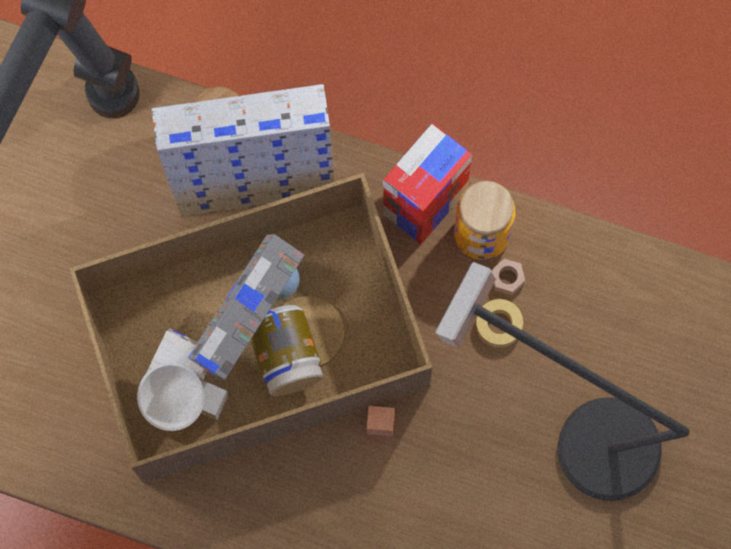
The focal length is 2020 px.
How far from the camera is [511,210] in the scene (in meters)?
2.480

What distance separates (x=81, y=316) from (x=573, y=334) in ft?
2.064

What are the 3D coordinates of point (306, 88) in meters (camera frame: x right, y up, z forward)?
(-0.069, 0.218, 2.357)

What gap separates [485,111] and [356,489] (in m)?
1.050

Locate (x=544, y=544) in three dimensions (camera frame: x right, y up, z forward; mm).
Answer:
(221, -334, 2499)

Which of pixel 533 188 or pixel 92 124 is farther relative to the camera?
pixel 533 188

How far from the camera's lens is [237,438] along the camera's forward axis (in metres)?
2.450

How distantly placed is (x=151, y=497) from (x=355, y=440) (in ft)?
0.872

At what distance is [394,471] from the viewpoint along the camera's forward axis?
2524mm

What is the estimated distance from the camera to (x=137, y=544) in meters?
3.216

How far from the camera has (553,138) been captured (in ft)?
11.086

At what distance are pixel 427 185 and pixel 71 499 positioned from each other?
59.2 cm

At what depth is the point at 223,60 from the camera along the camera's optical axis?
11.222 ft

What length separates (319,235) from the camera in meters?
2.599

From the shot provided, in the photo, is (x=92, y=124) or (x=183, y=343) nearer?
(x=183, y=343)

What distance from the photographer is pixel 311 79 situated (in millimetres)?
3410

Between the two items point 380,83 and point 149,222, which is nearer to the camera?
point 149,222
